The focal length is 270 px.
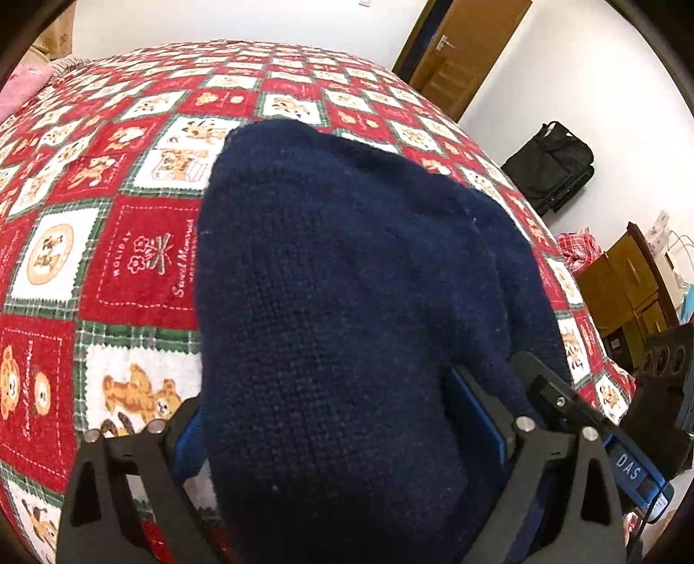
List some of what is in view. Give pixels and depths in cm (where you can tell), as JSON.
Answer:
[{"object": "bear-print quilt", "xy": [143, 256], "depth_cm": 12.3}, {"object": "navy sweater", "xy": [347, 281]}]

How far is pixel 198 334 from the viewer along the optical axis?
11.5 centimetres

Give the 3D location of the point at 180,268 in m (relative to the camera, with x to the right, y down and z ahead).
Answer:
(-0.088, -0.015, 0.128)

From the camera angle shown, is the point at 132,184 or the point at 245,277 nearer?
the point at 245,277

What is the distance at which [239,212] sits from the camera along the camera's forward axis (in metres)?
0.087

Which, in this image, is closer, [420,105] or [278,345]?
[278,345]

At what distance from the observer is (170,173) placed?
160 millimetres

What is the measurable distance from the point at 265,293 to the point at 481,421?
7.9cm

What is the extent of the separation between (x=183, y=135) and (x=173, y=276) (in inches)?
6.61

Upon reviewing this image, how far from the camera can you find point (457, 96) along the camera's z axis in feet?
4.875

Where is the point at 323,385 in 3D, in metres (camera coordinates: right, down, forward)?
(-0.004, 0.022, 0.063)

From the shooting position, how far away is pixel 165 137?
180 millimetres

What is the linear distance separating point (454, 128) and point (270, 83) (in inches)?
16.52

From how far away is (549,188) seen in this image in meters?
1.183

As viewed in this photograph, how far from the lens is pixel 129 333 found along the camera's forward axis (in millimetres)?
101

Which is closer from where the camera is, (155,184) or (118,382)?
(118,382)

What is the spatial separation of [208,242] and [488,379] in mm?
123

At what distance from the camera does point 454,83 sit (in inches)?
55.69
